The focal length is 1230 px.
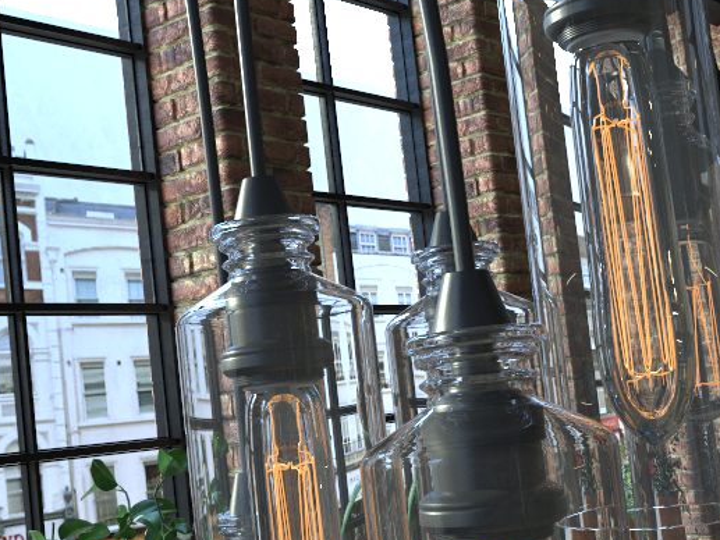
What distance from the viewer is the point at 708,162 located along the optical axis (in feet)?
1.47

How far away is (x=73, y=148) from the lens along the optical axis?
3011 mm

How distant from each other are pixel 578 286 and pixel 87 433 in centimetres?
259

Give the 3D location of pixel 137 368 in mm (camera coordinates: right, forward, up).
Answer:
(-559, 3050, -246)

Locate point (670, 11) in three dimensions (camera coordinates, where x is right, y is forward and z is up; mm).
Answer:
(111, 451, 93)

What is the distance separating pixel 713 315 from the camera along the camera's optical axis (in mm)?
438

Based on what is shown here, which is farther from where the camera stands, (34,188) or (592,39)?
(34,188)

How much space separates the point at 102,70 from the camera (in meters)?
3.13

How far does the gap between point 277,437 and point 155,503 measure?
228 cm

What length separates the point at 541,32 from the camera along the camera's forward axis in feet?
1.51

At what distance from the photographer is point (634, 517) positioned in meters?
0.43

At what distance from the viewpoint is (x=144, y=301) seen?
3.10m

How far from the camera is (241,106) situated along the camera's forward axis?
10.1 ft

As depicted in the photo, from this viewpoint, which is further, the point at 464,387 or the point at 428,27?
the point at 428,27

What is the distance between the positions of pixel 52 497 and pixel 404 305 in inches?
57.7

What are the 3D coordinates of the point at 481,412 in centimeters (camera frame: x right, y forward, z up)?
(3, 35, -4)

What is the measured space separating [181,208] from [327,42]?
3.18ft

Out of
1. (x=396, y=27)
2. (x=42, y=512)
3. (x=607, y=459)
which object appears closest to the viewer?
(x=607, y=459)

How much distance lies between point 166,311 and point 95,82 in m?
0.60

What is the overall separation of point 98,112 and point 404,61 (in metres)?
1.40

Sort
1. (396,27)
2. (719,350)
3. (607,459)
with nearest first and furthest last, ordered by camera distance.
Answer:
(607,459) < (719,350) < (396,27)

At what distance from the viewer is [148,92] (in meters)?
3.18

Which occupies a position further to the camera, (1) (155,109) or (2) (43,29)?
(1) (155,109)
